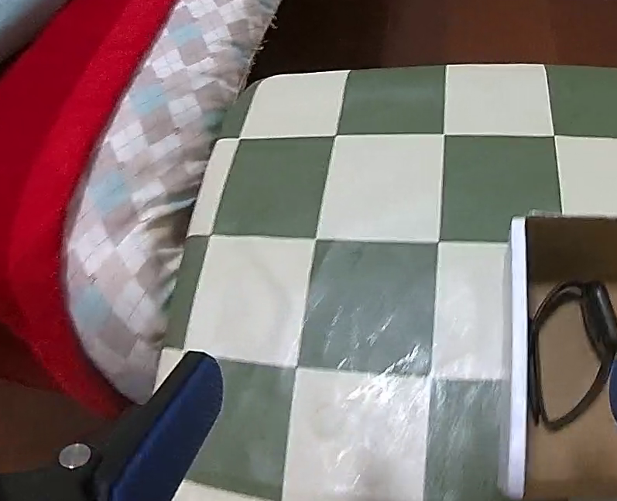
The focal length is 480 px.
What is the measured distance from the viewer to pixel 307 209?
311mm

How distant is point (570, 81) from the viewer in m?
0.293

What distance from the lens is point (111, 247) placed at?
0.334 metres

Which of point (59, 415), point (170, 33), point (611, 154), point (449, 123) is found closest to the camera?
point (611, 154)

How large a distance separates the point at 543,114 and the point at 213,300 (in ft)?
0.840

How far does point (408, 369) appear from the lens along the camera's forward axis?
0.821 feet

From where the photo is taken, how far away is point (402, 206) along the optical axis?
0.292 m

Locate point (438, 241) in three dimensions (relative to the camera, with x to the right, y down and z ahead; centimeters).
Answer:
(7.7, -0.5, 27.5)

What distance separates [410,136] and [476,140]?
0.045 m

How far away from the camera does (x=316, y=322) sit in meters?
0.277

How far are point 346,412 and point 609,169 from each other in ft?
0.733

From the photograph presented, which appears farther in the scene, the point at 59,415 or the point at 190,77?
the point at 59,415

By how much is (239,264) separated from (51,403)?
2.567 ft

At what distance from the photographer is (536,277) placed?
0.239 meters

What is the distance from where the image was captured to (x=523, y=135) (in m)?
0.287

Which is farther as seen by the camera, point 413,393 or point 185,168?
point 185,168

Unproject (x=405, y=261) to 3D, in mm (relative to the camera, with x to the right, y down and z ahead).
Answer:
(57, 7, 276)
